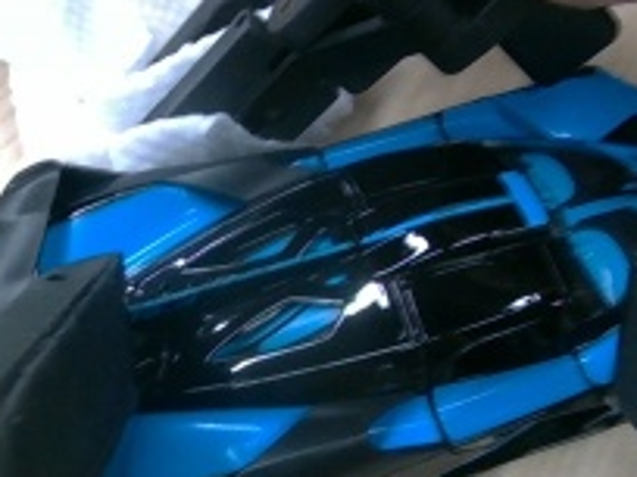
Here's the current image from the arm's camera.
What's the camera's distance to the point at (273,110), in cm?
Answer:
12.7
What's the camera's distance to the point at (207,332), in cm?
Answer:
9.8
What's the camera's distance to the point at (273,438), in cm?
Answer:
9.5
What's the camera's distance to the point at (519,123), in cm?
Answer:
12.8
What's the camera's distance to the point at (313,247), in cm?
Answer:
10.7
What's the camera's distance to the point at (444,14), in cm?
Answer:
9.7
